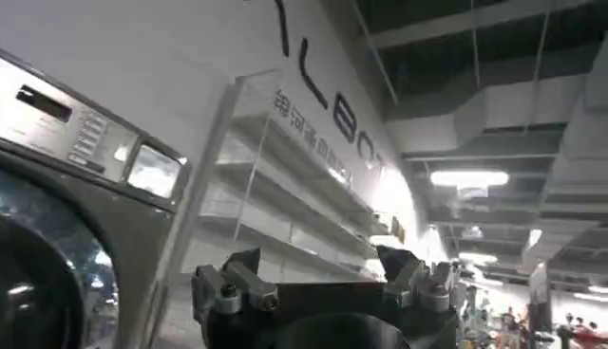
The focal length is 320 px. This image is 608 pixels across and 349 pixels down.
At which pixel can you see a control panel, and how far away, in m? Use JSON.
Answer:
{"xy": [85, 161], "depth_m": 0.523}

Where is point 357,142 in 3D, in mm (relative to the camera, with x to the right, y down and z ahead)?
(625, -476, 3959)

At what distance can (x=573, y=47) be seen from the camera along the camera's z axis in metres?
3.936

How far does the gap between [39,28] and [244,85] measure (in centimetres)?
100.8

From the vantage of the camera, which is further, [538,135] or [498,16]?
[538,135]

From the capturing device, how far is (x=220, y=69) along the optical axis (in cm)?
199.7

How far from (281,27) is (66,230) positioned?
97.06 inches

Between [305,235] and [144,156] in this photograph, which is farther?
[305,235]

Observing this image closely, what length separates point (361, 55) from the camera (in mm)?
4085

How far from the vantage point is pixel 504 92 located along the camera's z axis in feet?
14.364

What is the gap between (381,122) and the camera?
480.2cm

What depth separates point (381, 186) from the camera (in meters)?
4.798

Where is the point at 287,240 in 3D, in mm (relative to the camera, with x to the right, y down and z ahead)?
(-169, 490, 2589)

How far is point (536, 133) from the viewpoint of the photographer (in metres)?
5.104

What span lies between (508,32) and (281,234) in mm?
3822

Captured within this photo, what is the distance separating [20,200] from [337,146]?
3.132 m

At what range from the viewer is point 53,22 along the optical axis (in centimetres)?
123.9

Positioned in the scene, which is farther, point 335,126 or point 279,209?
point 335,126
